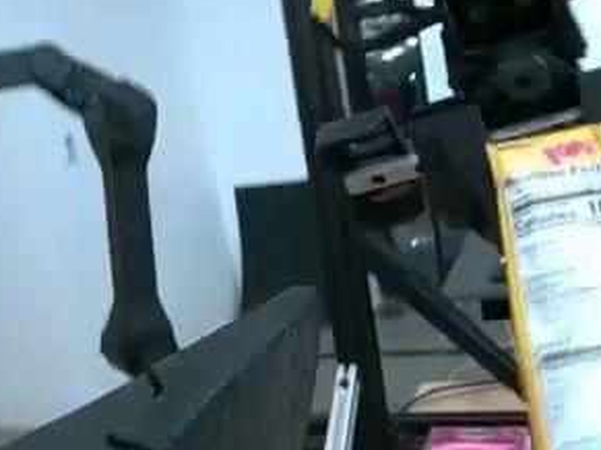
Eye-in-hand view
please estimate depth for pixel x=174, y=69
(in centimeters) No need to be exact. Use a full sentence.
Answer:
Pixel x=174, y=69 appears at a camera distance of 279 centimeters.
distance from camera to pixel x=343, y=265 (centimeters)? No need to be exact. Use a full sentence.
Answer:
The camera is separated from pixel x=343, y=265 by 69 centimeters.
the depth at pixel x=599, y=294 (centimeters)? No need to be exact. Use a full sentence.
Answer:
From the viewpoint of this photo, pixel x=599, y=294 is 17 centimeters away.
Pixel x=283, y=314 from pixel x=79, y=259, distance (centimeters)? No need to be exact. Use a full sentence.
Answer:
The actual distance between pixel x=283, y=314 and pixel x=79, y=259 is close to 270 centimeters.
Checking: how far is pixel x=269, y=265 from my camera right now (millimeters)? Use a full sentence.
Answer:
The depth of pixel x=269, y=265 is 3171 millimeters.
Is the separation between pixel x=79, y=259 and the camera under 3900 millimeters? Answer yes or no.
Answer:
yes
